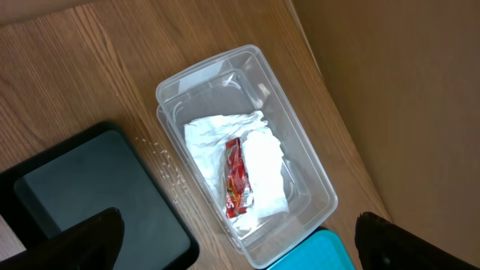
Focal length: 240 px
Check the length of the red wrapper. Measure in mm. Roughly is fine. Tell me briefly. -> Roughly 130 mm at its longest.
